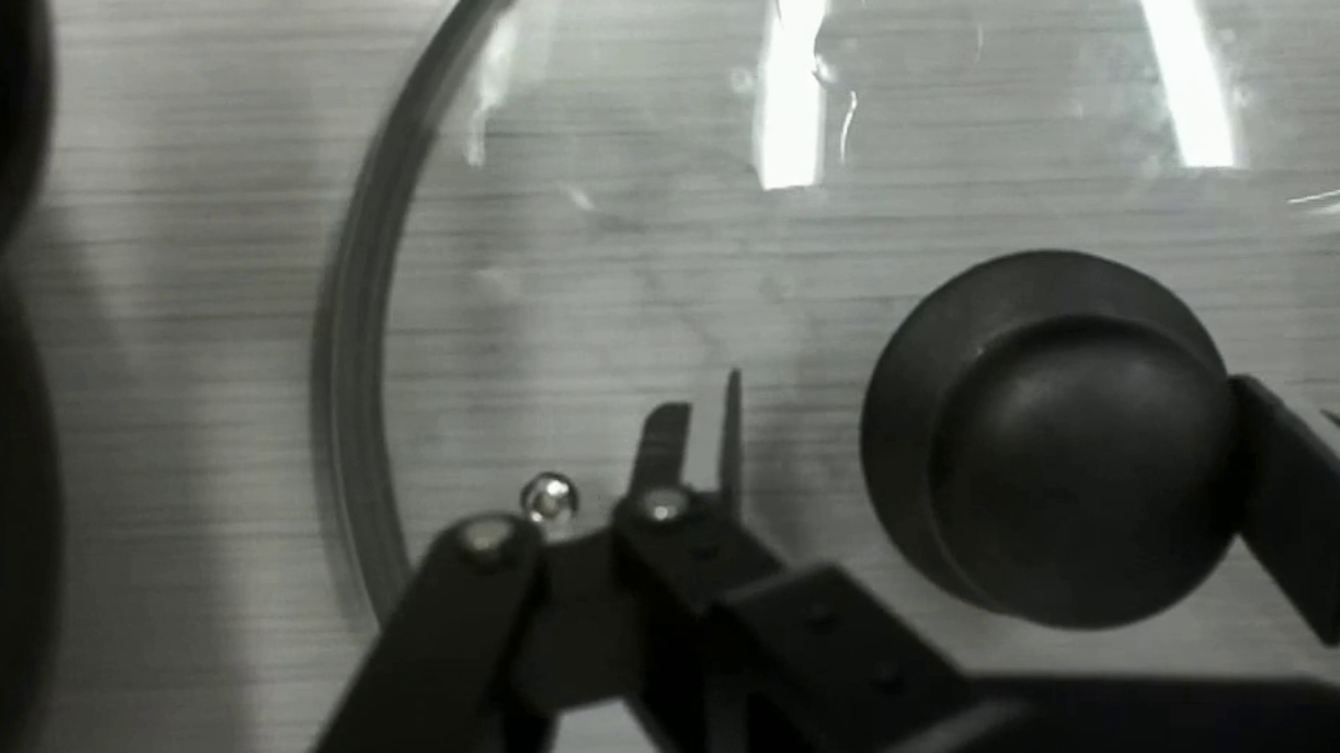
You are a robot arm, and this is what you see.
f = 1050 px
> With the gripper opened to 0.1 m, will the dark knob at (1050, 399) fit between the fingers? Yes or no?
Yes
